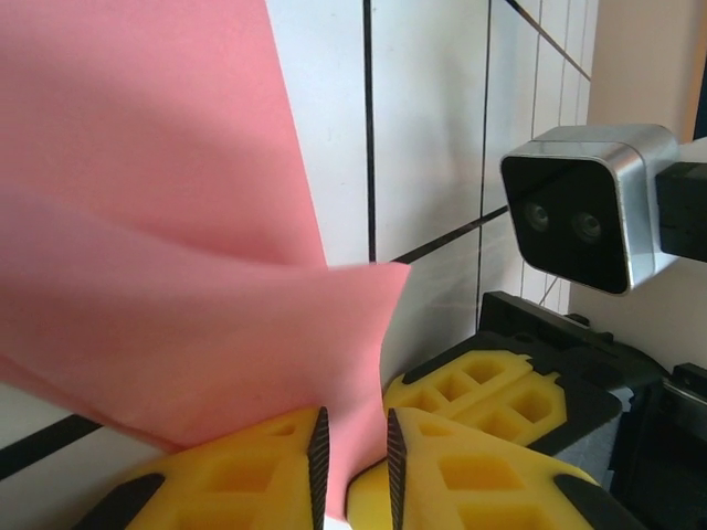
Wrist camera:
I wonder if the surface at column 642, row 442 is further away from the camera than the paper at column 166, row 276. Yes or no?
yes
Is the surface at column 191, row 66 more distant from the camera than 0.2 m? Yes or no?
no
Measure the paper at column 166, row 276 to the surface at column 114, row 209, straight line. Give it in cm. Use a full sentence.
Taking depth into account, the paper at column 166, row 276 and the surface at column 114, row 209 are 1.3 cm apart.
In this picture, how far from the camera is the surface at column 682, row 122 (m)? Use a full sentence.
Seen from the camera, the surface at column 682, row 122 lies at a depth of 0.520 m.
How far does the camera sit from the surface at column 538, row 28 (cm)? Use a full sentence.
The estimated depth of the surface at column 538, row 28 from the camera is 25.8 cm.
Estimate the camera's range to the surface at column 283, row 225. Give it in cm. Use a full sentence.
From where the picture was taken, the surface at column 283, row 225 is about 9.1 cm away.
